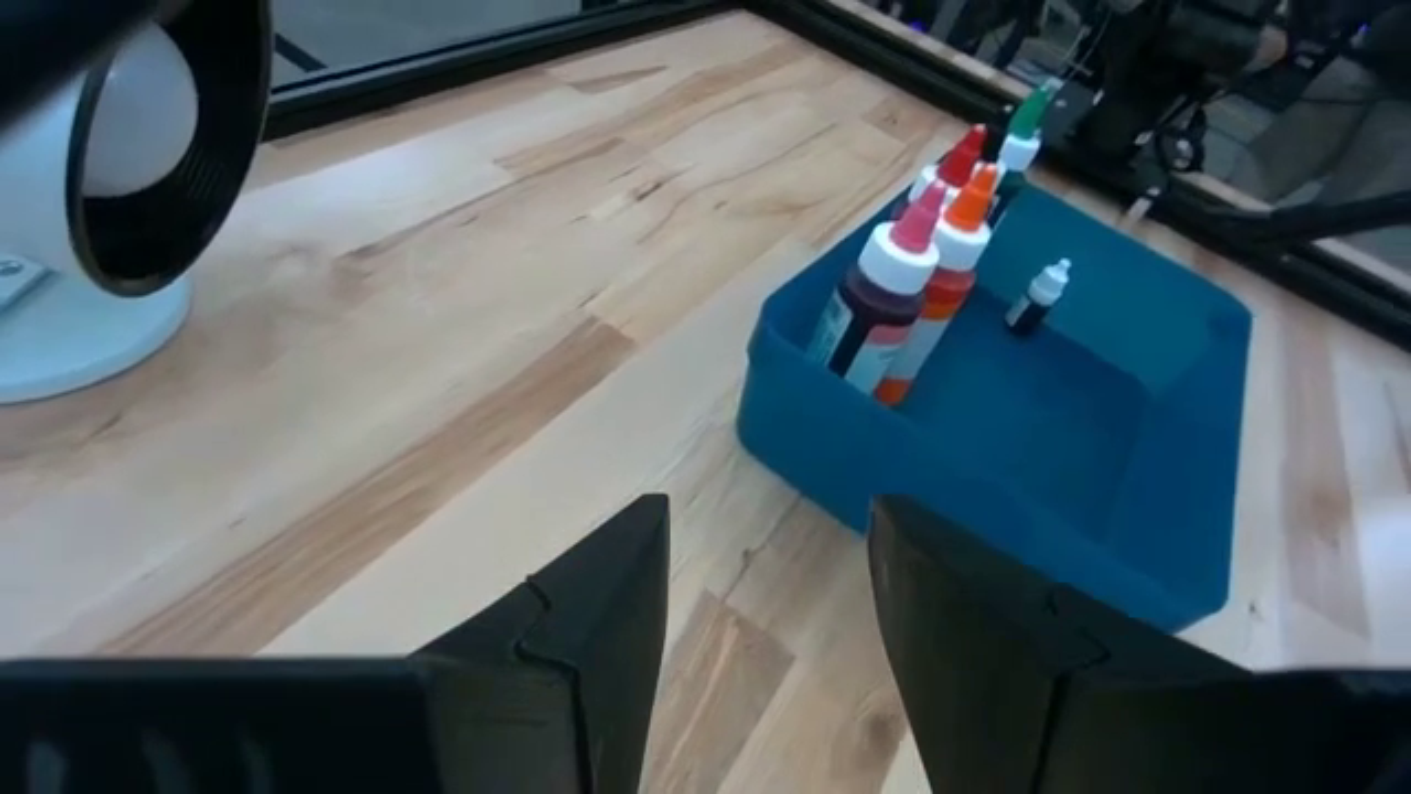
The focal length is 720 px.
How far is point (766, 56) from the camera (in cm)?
63.1
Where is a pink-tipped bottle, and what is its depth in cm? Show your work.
Pixel: (874, 305)
Edge pixels: (858, 261), (922, 300)
Span in the image = √((922 - 858)² + (300 - 261)²) = 75 px
Actual span ≈ 2.9 cm
Depth = focal length × actual span / span in the image = 720 × 2.9 / 75 = 27.8 cm
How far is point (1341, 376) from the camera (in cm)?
50.2
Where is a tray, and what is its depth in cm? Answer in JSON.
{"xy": [1061, 433], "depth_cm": 37.3}
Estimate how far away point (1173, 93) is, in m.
0.57
